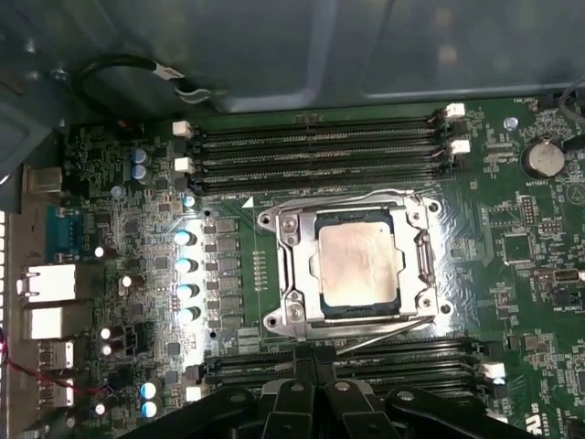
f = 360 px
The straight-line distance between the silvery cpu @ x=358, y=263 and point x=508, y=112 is 5.1 inches.
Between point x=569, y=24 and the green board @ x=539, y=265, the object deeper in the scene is the green board @ x=539, y=265.
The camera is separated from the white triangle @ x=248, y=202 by 8.0 inches.
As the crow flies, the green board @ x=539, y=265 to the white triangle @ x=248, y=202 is 6.6 inches.
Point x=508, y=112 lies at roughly 8.3 inches from the camera.
